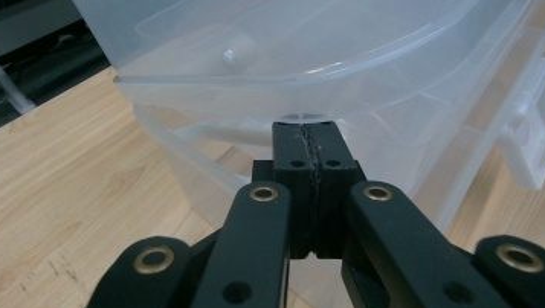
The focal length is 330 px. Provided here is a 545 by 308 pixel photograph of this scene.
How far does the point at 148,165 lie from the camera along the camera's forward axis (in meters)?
0.304

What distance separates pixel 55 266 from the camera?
0.804 ft

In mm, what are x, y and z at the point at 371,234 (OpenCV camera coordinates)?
(20, 16, 65)

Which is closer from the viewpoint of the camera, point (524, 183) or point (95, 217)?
point (524, 183)

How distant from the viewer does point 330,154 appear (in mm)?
91

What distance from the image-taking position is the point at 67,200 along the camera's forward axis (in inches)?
11.25

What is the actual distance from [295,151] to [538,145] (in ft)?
0.658

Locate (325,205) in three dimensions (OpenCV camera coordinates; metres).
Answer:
(0.014, 0.013, 0.087)

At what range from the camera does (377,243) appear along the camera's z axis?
0.062m

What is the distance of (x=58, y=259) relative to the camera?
0.249 m

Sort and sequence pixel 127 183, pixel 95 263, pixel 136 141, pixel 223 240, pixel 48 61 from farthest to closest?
pixel 48 61
pixel 136 141
pixel 127 183
pixel 95 263
pixel 223 240

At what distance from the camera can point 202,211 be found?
253 mm

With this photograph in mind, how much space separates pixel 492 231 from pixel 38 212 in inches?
13.97

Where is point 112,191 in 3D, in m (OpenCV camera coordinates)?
(-0.138, 0.032, 0.288)

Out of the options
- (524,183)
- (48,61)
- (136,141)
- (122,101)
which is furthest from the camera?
(48,61)

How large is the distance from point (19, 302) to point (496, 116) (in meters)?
0.324

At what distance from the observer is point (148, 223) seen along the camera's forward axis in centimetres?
26.3

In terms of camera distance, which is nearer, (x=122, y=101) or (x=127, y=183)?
(x=127, y=183)

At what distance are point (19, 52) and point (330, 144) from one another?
83.23 inches

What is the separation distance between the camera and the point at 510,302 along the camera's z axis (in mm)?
51

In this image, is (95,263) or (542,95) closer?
(542,95)

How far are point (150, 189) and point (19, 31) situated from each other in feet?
4.857

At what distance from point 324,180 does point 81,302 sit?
0.724 ft
